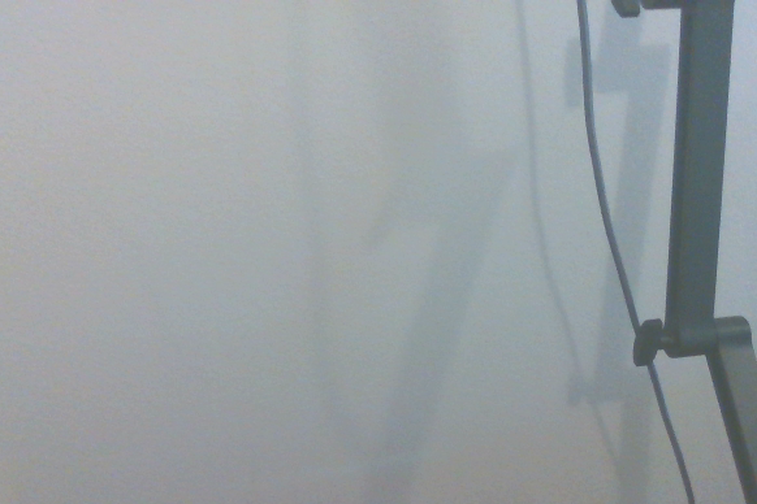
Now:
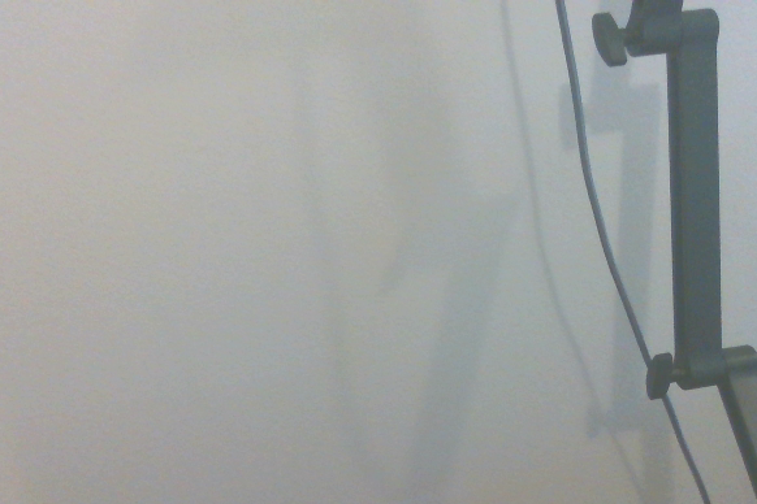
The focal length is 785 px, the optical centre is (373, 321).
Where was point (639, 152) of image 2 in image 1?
[643, 114]
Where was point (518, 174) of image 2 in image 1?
[518, 129]
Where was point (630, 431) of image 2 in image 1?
[611, 401]
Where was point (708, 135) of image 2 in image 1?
[717, 95]
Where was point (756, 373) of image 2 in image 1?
[746, 344]
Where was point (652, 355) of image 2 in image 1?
[641, 321]
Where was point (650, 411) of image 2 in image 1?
[633, 382]
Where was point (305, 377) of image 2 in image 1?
[286, 326]
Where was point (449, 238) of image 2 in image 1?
[442, 191]
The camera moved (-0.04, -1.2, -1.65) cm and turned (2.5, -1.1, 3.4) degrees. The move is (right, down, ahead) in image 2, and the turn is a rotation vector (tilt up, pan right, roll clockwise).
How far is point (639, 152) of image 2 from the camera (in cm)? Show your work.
Match in image 1: (643, 114)
Lens distortion: small
Without the rotation = (643, 114) rotated by (-2.5, 1.1, -3.4) degrees = (645, 133)
Disparity in y = 133 - 152 = -19 px
Pixels from centre = 133 - 321 = -188 px
Depth = (focal length · move down - pixels from centre · move ahead) / disparity = (785 · (-1.2) - (-188) · (-1.65)) / (-19) = (-942 - 310.2) / (-19) = -1252.2 / (-19) = 65.9 cm
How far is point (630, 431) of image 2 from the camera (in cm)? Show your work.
Match in image 1: (611, 401)
Lens distortion: small
Without the rotation = (611, 401) rotated by (-2.5, 1.1, -3.4) degrees = (634, 421)
Disparity in y = 421 - 431 = -10 px
Pixels from centre = 421 - 321 = 100 px
Depth = (focal length · move down - pixels from centre · move ahead) / disparity = (785 · (-1.2) - 100 · (-1.65)) / (-10) = (-942 - (-165)) / (-10) = -777 / (-10) = 77.7 cm
